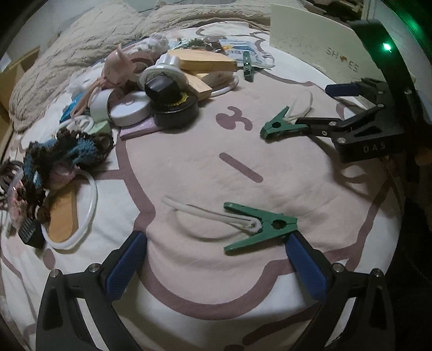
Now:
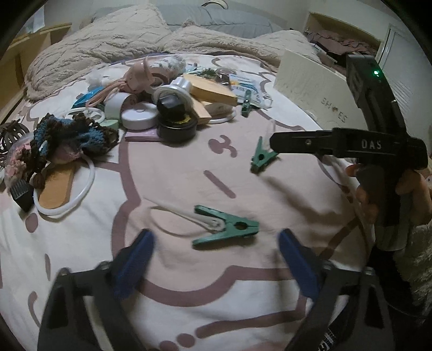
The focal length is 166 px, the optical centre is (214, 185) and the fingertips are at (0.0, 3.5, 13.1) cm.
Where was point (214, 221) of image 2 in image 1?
[248, 221]
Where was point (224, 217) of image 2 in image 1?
[259, 216]
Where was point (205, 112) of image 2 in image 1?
[204, 85]
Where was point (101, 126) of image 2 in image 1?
[89, 135]
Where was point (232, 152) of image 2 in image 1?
[246, 124]
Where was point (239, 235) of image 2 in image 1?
[278, 235]
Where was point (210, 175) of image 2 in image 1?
[227, 158]
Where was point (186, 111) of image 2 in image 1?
[182, 89]
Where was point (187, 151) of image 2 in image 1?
[194, 134]
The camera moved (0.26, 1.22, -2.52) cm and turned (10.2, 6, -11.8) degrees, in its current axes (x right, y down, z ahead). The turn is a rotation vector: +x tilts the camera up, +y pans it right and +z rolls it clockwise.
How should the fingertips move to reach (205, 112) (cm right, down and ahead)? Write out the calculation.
Same point in image 1: (204, 85)
Lens distortion: too large to triangulate
Depth ≈ 19.6 cm
Right of the camera ≈ -1.1 cm
Down from the camera ≈ -9.2 cm
From the fingertips = (right, down, depth) − fingertips = (-1.1, -9.2, 19.6) − (0.0, 3.5, 13.1) = (-1.1, -12.7, 6.5) cm
Between the fingers? no
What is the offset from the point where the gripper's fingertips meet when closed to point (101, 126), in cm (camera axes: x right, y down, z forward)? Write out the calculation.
Same point in image 1: (89, 135)
Lens distortion: large, but it mostly cancels out here
Without the rotation = (89, 135) rotated by (-10.2, -6, 11.8) degrees = (78, 136)
Shift in x = 78 − 101 = -23 px
Pixels from centre = 78 − 214 = -136 px
Depth = (focal length × move right − pixels from centre × move ahead) ÷ shift = (166 × 0.26 − (-136) × (-2.52)) ÷ (-23) = (43.16 − 342.72) ÷ (-23) = -299.56 ÷ (-23) = 13.0 cm
Right of the camera ≈ -11.3 cm
Down from the camera ≈ -5.9 cm
From the fingertips = (right, down, depth) − fingertips = (-11.3, -5.9, 13.0) − (0.0, 3.5, 13.1) = (-11.3, -9.4, -0.1) cm
Between the fingers? no
